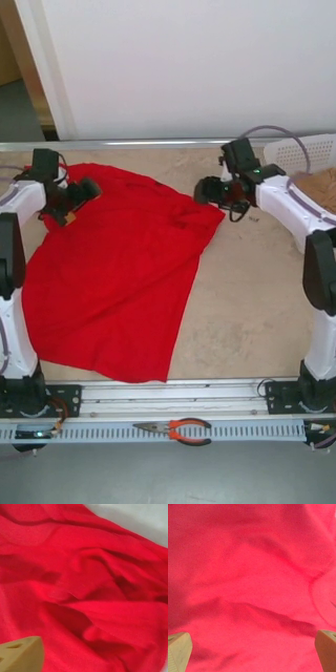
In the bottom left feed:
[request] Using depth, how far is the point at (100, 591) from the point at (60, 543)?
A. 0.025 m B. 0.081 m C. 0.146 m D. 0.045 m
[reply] B
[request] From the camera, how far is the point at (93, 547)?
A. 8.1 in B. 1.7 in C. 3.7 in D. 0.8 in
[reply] A
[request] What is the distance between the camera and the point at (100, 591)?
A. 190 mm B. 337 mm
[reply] A
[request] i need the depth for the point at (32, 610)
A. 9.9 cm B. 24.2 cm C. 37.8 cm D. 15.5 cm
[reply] B
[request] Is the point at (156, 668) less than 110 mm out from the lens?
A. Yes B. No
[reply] B
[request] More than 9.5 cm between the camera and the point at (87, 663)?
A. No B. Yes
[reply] B
